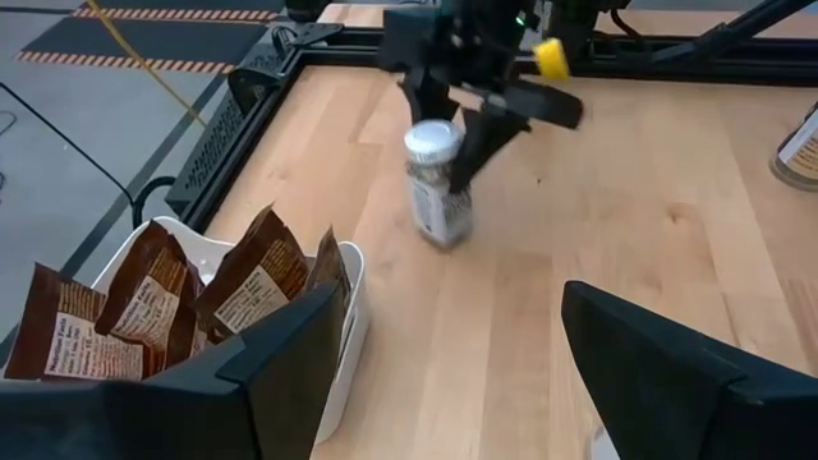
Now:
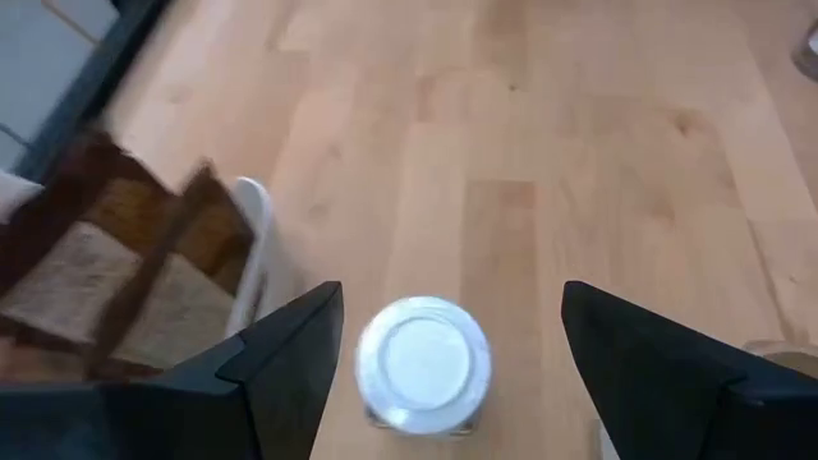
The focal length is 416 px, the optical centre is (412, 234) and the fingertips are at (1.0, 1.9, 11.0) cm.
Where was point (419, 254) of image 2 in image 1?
[460, 309]
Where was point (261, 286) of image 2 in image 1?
[349, 329]
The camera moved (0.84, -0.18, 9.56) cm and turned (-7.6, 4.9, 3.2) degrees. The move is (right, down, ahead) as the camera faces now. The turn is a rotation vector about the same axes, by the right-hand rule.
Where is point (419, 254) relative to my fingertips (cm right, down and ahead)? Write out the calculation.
In image 1: (460, 309)
Lens distortion: small
Without the rotation = (460, 309) rotated by (7.6, -4.9, -3.2) degrees = (426, 251)
Shift in x = 426 - 419 = 7 px, too small to triangulate
Estimated depth: about 26.9 cm
Right of the camera = (x - centre x) * depth / focal length = (419 - 412) * 26.9 / 416 = 0.5 cm
Down from the camera = (y - centre y) * depth / focal length = (254 - 234) * 26.9 / 416 = 1.3 cm
From the fingertips = (right, down, depth) - fingertips = (0.5, 1.3, 26.9) - (1.0, 1.9, 11.0) = (-0.5, -0.6, 15.9) cm
Between the fingers? no
